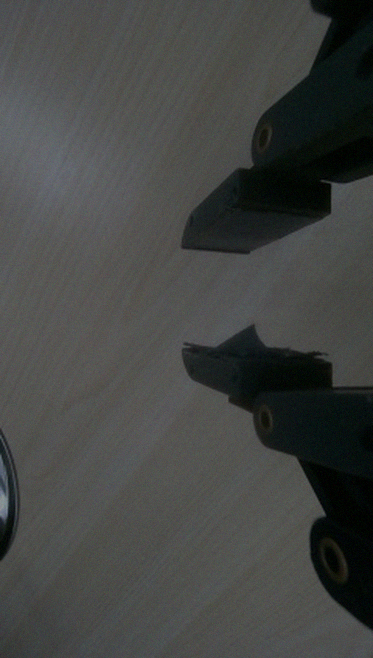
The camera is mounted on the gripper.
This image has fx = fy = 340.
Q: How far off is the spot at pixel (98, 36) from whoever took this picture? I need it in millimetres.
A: about 198 mm
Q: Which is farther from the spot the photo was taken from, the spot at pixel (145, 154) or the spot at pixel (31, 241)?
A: the spot at pixel (31, 241)
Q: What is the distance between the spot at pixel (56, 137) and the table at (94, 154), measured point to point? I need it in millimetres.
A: about 35 mm
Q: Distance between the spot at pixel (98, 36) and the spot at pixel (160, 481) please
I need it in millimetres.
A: about 265 mm
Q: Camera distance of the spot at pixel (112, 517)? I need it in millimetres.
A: about 212 mm
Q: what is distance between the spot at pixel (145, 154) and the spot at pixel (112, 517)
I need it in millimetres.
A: about 219 mm
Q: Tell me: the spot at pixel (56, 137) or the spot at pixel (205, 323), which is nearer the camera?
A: the spot at pixel (205, 323)
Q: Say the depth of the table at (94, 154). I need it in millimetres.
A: about 204 mm
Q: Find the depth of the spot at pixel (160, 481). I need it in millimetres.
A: about 195 mm
